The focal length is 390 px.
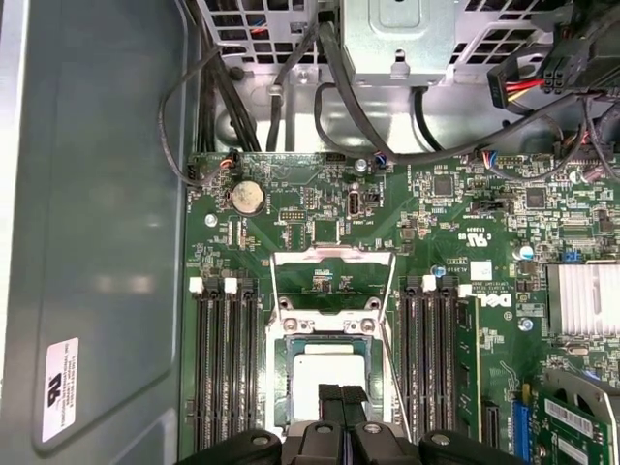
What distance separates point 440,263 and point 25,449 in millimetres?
213

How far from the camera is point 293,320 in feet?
0.756

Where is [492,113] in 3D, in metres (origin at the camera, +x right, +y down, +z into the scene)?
(0.125, -0.085, 0.260)

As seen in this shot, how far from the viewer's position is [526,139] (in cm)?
25.7

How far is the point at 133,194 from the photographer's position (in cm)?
17.6

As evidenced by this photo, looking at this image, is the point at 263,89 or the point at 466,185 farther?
the point at 263,89

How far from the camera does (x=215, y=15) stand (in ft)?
0.681

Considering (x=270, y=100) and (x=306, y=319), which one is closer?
(x=306, y=319)

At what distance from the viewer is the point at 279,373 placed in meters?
0.232

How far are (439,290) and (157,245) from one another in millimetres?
161

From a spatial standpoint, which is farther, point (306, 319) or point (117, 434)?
point (306, 319)

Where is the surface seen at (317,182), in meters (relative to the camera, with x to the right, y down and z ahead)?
(0.005, -0.035, 0.243)

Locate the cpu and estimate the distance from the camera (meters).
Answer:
(327, 374), 0.225 meters

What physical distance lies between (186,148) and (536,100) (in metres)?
0.227

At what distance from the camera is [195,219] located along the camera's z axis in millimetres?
242

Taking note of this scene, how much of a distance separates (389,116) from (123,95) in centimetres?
16.7

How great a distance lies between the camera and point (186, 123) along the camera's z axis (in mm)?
247

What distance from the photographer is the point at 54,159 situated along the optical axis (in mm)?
115

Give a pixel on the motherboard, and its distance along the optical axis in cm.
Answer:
(465, 214), 24.0 cm
